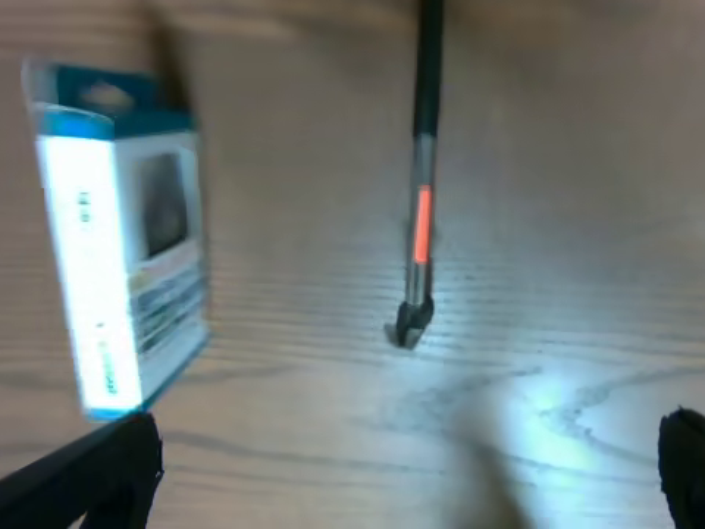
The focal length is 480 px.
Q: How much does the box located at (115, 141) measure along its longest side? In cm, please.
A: Around 14.7 cm, longest side.
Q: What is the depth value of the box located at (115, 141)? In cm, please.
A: Looks like 18.1 cm.
